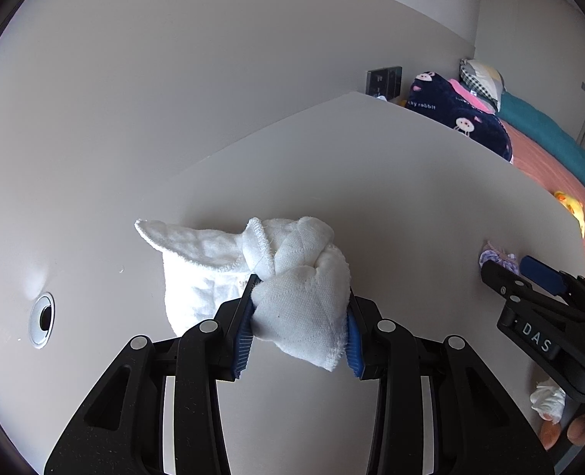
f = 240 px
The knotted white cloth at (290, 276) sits 8.9 centimeters from the camera.
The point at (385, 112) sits 31.4 centimeters from the camera.
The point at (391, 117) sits 30.3 centimeters from the camera.
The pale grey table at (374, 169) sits 22.5 centimeters from the camera.
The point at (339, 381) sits 11.4 centimeters from the camera.
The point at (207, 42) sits 16.2 centimeters from the camera.
